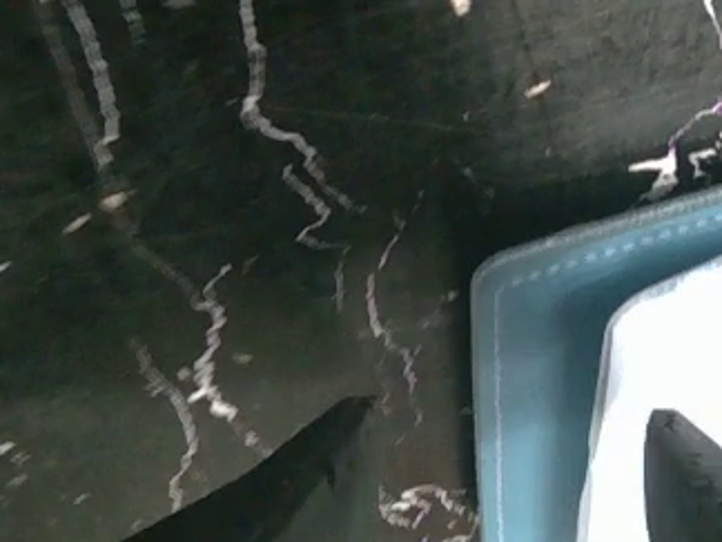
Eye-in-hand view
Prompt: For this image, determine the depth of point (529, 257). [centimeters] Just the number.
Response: 14.2

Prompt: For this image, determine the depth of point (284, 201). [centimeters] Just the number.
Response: 12.9

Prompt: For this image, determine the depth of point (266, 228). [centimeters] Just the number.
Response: 13.2

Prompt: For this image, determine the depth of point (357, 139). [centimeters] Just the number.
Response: 12.4

